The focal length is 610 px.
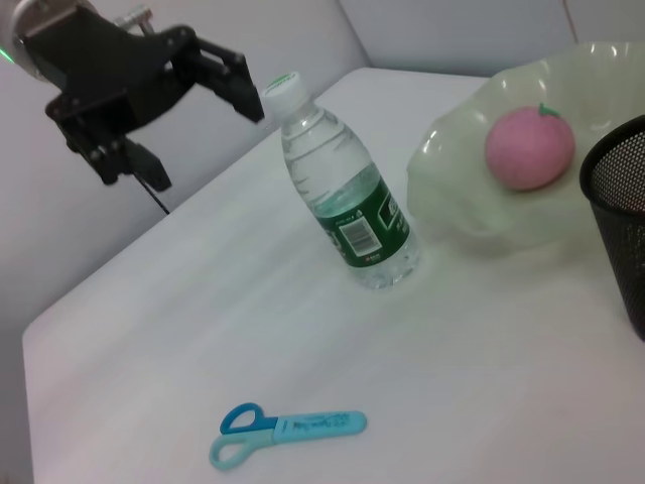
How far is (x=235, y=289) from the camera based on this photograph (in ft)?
1.978

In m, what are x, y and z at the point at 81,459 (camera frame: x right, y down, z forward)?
(-0.210, 0.182, 0.521)

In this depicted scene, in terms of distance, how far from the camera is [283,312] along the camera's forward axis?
1.744ft

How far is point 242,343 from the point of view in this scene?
52.8cm

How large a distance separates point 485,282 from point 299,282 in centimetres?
18.3

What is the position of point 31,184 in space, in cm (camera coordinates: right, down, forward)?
(-37.4, -7.5, 77.5)

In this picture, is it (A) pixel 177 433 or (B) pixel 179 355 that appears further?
(B) pixel 179 355

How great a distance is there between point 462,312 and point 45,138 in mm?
593

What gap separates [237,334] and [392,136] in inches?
11.28

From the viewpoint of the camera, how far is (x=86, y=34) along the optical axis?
36.1 centimetres

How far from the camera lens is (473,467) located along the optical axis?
332mm

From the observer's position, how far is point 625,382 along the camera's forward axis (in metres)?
0.325

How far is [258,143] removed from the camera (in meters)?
0.899

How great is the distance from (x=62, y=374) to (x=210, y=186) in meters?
0.316

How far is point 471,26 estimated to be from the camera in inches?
25.91

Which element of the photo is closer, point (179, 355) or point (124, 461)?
point (124, 461)

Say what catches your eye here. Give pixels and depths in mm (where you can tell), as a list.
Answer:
- pale green fruit plate (456,198): 491 mm
- clear bottle (346,206)
- pink peach (529,150): 449 mm
